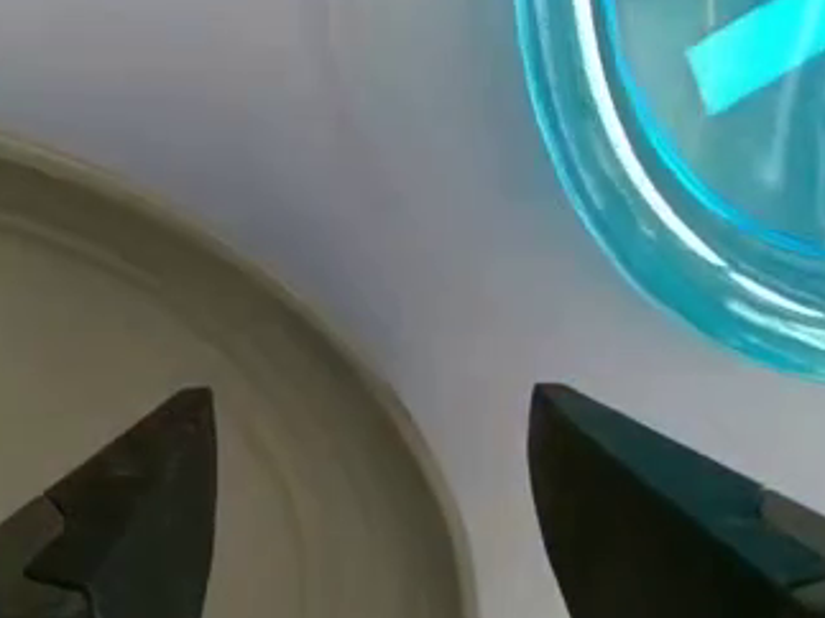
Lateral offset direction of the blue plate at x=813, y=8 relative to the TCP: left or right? right
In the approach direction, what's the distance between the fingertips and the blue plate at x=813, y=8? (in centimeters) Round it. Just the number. 3
